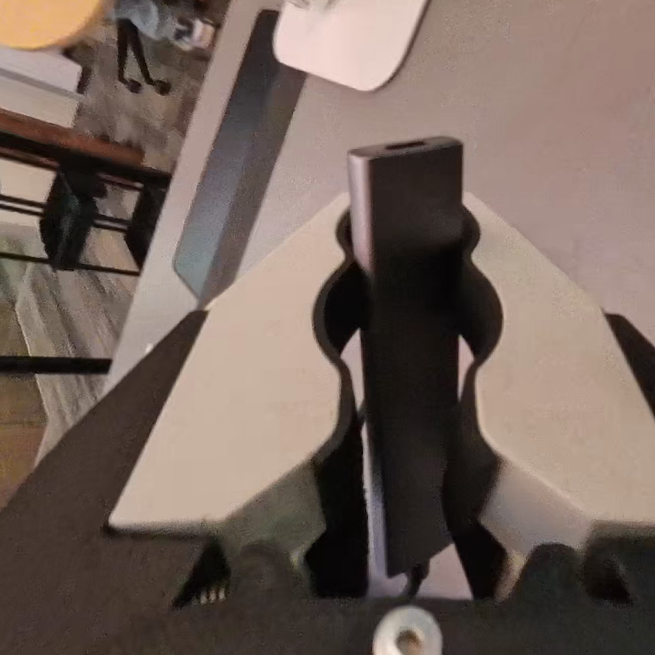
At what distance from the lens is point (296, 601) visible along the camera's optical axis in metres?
0.057

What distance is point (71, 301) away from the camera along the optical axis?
328.4 centimetres

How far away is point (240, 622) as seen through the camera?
56 millimetres

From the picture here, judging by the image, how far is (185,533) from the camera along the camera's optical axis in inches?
2.71

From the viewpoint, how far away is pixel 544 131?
0.241 metres

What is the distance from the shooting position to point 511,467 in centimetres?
6.8

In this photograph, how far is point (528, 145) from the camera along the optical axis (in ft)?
0.815

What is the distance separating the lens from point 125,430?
8.1 centimetres

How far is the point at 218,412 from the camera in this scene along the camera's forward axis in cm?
8.1

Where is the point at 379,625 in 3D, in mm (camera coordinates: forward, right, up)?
(54, 6, -27)
